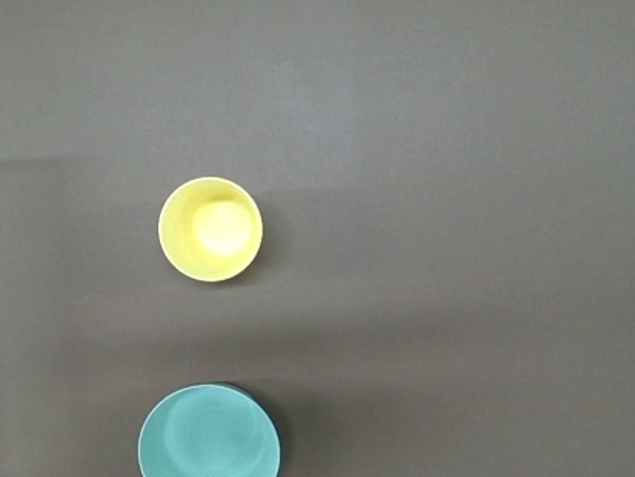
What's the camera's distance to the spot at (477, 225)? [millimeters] About 530mm
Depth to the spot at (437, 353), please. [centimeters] About 53.3cm
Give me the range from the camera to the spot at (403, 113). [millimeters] About 522mm
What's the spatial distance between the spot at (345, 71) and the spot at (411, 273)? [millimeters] About 181mm
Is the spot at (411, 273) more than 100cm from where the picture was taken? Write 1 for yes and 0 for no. 0
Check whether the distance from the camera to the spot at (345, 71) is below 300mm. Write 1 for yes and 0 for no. 0
